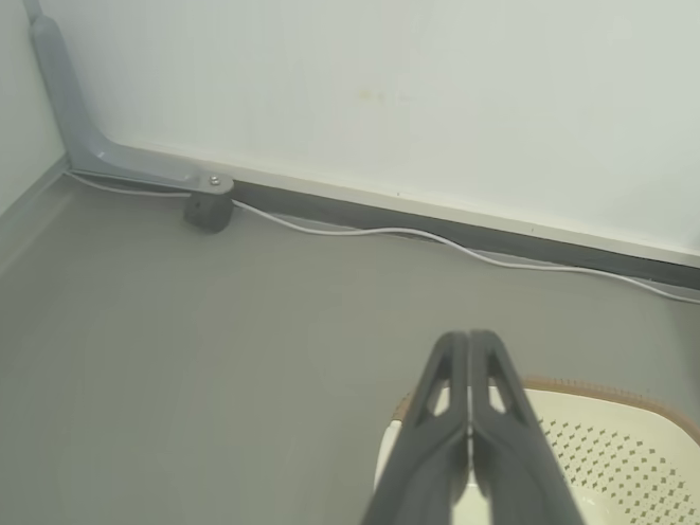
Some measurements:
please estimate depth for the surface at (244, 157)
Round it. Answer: The distance between the lens and the surface at (244, 157) is 0.81 m.
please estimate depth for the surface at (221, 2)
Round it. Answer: The distance between the lens and the surface at (221, 2) is 0.66 m.
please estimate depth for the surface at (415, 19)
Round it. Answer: The distance between the lens and the surface at (415, 19) is 0.62 m.
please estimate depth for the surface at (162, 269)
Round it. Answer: The distance between the lens and the surface at (162, 269) is 0.74 m.
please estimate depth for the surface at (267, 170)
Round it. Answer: The distance between the lens and the surface at (267, 170) is 0.81 m.
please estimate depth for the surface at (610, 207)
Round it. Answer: The distance between the lens and the surface at (610, 207) is 0.72 m.
